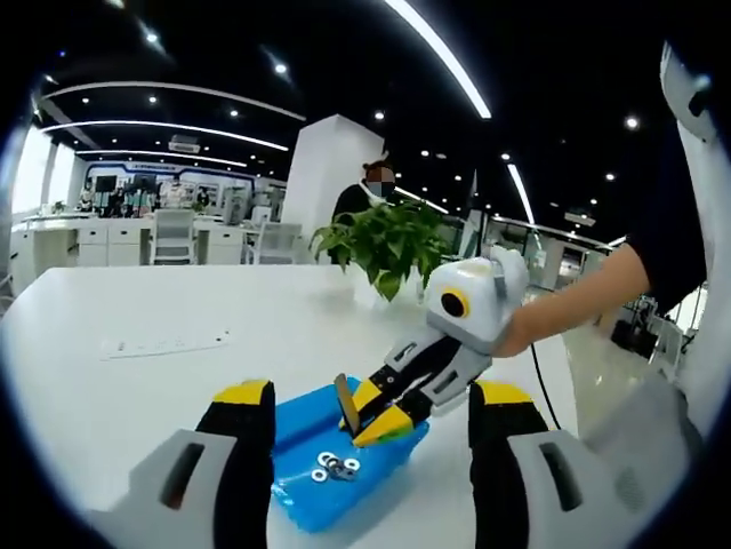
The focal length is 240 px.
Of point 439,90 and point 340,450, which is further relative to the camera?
point 439,90

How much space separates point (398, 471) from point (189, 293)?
0.631 metres

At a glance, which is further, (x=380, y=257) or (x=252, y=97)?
(x=252, y=97)

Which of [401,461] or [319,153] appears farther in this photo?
[319,153]

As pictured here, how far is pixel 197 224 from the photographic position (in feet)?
7.181

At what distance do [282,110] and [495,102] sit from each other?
3.184 m

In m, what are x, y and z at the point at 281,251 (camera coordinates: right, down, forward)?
(-1.032, -0.278, 2.662)

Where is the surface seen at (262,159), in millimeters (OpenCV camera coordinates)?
(-2647, -2818, 4993)

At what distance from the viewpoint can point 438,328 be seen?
0.218 m

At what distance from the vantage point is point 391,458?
0.174 m

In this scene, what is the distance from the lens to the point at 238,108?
2.940m

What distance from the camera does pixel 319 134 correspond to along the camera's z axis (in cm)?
318.6

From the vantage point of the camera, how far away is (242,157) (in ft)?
15.736

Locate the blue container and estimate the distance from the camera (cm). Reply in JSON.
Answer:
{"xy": [298, 426], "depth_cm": 22.3}

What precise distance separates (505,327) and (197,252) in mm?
2819

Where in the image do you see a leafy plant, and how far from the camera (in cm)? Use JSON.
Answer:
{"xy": [383, 246], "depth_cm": 61.3}

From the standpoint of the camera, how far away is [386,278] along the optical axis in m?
0.624

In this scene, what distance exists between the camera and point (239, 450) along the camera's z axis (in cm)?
5.1

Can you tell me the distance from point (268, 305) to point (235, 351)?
0.238 metres
